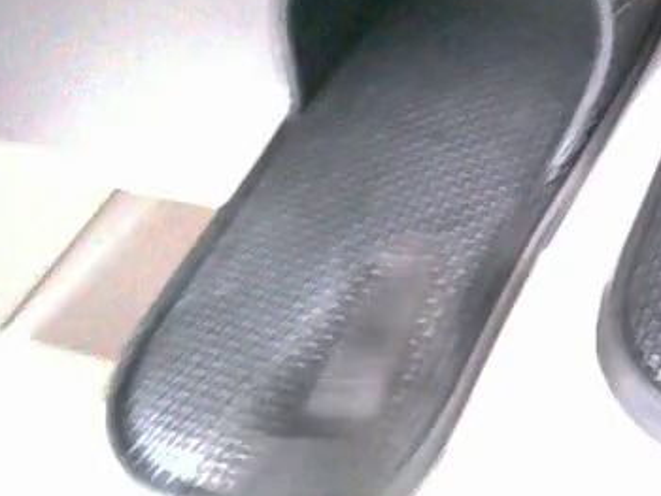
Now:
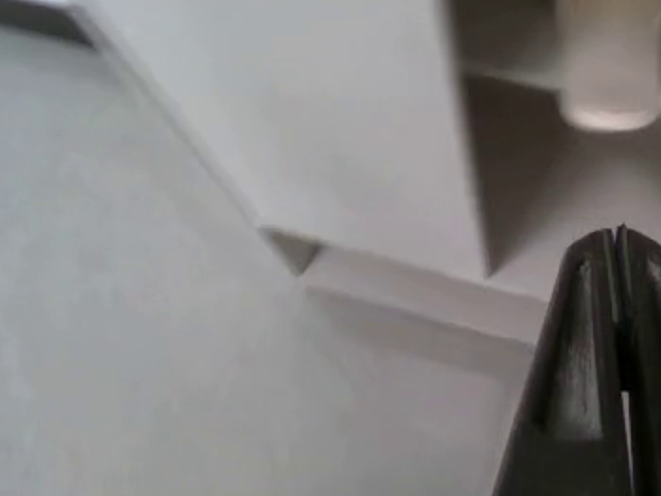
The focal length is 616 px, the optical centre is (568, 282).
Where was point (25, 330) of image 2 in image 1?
out of view
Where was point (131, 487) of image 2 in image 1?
out of view
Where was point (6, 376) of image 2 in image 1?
out of view
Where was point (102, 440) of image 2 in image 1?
out of view
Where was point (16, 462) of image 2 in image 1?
out of view
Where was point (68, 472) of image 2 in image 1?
out of view
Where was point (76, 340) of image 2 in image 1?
out of view
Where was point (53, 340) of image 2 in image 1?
out of view
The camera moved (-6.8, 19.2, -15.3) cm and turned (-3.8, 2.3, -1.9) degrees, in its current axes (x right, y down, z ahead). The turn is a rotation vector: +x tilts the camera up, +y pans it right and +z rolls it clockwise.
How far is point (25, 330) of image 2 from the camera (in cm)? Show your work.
Match in image 1: out of view, so can't triangulate
Depth: about 81.0 cm
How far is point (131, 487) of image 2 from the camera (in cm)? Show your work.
Match in image 1: out of view, so can't triangulate
Depth: about 71.3 cm
